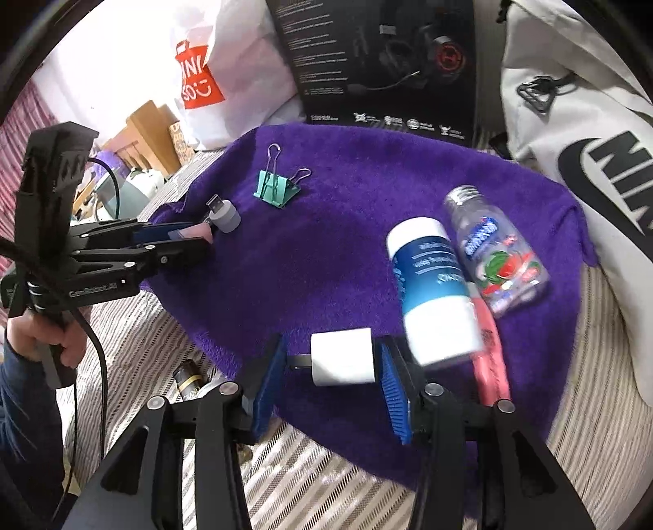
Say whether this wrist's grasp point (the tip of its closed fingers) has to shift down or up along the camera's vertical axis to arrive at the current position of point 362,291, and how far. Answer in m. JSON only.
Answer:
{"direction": "up", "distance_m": 0.028}

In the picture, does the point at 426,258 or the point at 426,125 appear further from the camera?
the point at 426,125

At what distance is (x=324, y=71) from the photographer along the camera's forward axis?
205 mm

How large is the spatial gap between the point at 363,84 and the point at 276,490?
0.341 metres

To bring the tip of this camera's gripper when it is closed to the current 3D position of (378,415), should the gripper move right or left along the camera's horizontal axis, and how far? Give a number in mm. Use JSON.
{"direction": "right", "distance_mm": 22}

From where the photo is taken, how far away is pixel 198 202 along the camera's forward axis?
0.217m

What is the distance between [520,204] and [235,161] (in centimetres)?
27.4

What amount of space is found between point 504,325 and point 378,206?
0.396ft

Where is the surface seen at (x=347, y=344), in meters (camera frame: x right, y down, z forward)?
(0.007, 0.030, 0.109)

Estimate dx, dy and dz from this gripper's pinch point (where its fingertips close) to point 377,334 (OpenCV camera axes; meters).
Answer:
(0.024, -0.005, 0.005)

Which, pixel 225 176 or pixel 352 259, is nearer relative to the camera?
pixel 352 259

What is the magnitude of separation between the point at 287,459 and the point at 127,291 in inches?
5.13

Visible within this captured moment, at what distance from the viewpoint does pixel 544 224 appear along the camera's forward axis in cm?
12.5

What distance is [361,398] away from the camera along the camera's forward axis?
11.8 centimetres

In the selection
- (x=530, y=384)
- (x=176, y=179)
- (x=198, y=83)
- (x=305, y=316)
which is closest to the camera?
(x=530, y=384)

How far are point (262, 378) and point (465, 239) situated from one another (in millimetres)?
122

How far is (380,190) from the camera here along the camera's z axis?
0.188 metres

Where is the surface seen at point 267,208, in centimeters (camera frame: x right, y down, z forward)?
(-5.7, -6.1, 21.0)

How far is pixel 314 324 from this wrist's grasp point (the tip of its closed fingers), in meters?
0.022

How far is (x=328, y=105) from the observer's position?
0.246 metres

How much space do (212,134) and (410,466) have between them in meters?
0.410

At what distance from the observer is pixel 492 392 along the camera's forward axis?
9.3 cm

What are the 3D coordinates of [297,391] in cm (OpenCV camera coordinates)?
(-1.9, 6.1, 12.4)

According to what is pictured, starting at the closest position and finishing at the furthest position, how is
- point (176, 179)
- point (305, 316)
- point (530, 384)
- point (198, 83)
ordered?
1. point (530, 384)
2. point (305, 316)
3. point (198, 83)
4. point (176, 179)

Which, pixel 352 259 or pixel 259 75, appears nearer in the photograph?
pixel 352 259

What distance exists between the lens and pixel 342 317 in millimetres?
145

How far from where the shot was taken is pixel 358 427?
4.30 inches
